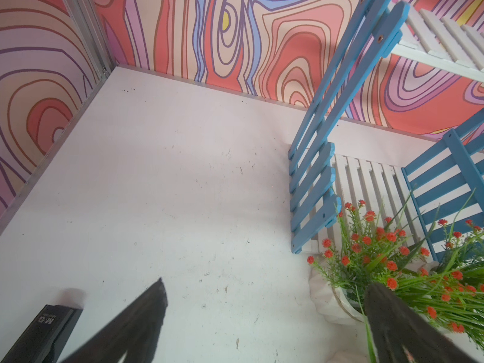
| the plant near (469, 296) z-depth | 0.217 meters |
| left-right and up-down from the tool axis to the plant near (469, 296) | right 0.221 meters, down 0.116 meters |
